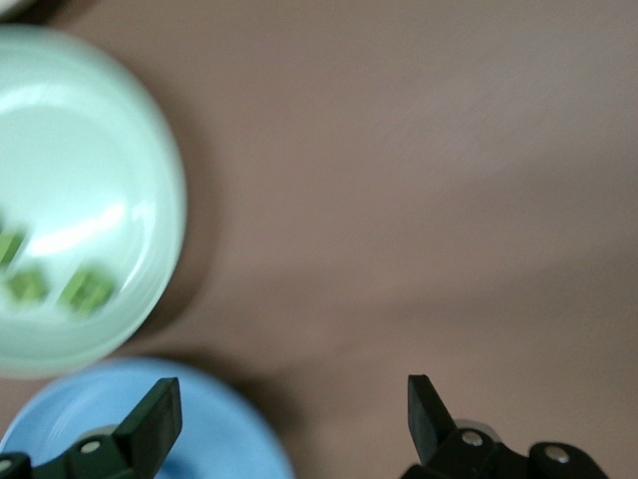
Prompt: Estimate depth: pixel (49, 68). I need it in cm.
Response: Depth: 25cm.

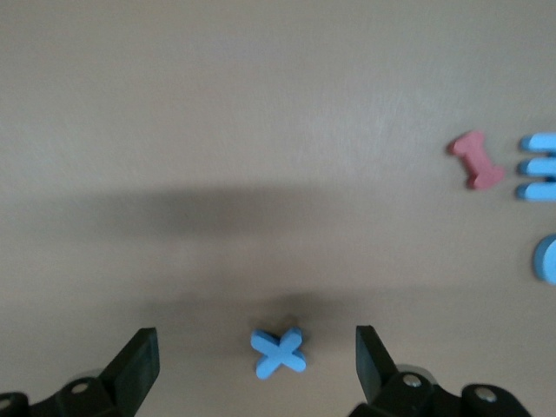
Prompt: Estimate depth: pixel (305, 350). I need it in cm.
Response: Depth: 22cm.

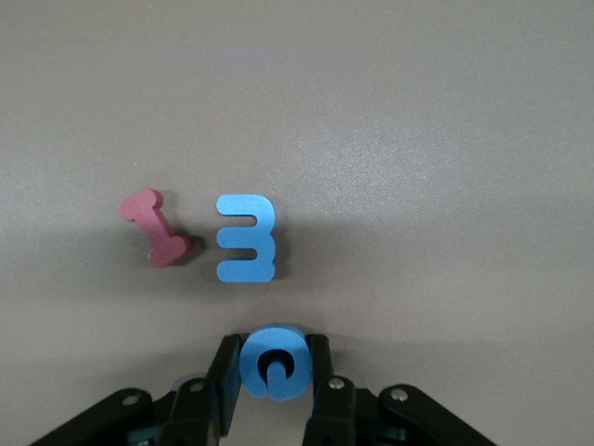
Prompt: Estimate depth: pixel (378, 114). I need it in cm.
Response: Depth: 15cm.

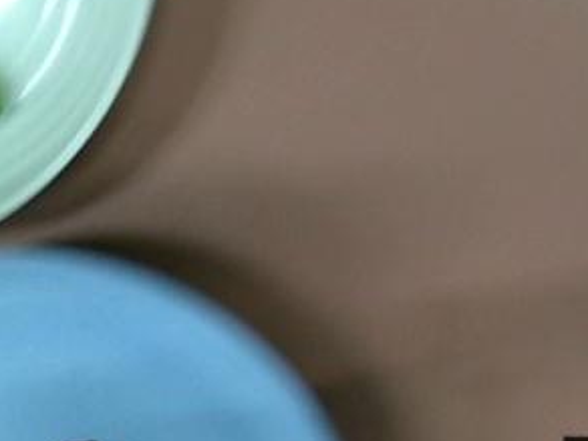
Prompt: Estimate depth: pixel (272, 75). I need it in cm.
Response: Depth: 24cm.

